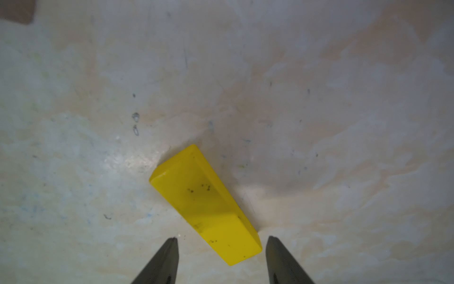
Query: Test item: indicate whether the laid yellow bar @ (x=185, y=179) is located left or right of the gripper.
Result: left
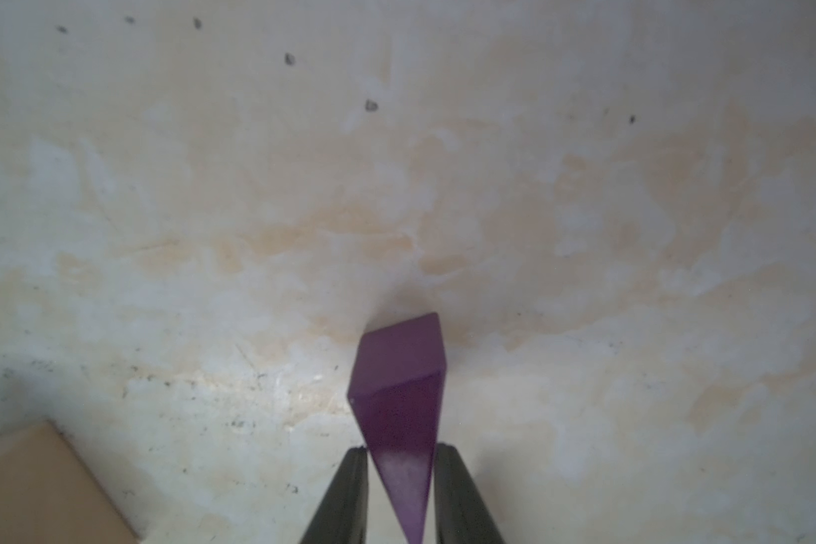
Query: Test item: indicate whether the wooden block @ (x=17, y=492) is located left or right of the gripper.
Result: left
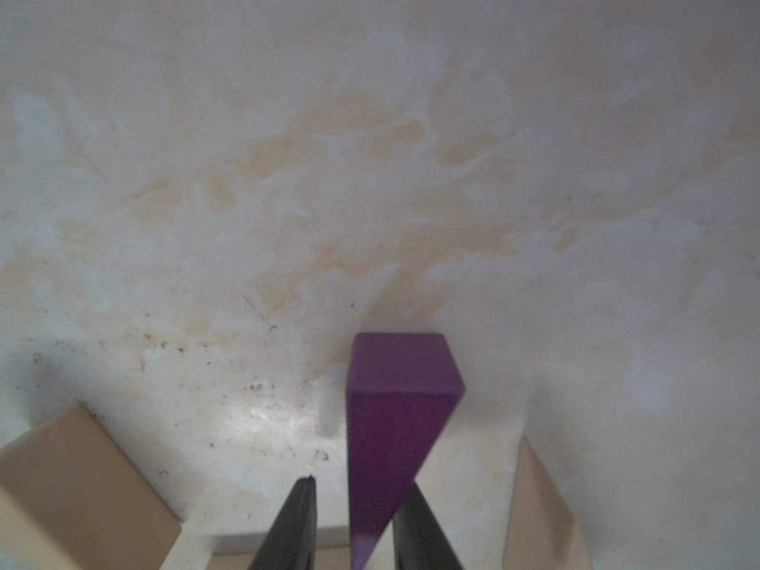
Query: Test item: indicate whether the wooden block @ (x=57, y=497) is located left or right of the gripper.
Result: left
